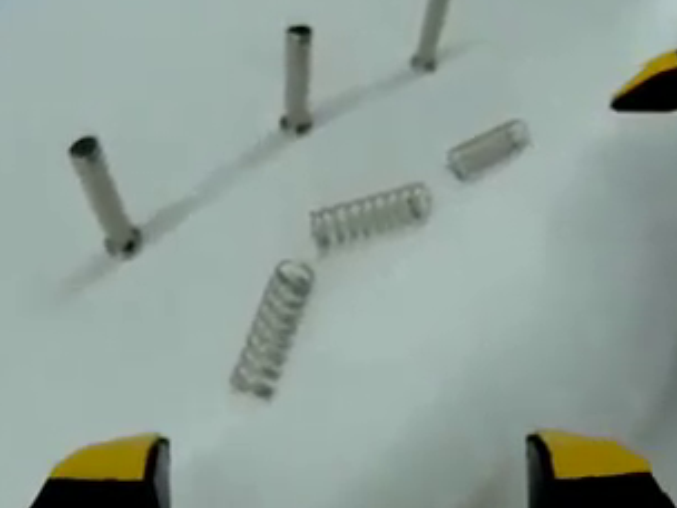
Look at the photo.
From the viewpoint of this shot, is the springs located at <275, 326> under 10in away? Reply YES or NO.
YES
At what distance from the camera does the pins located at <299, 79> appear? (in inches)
8.2in
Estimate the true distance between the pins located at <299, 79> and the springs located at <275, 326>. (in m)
0.113m
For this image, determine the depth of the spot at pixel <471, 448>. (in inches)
6.1in
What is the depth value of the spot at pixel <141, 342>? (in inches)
6.6in
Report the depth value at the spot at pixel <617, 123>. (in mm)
273mm
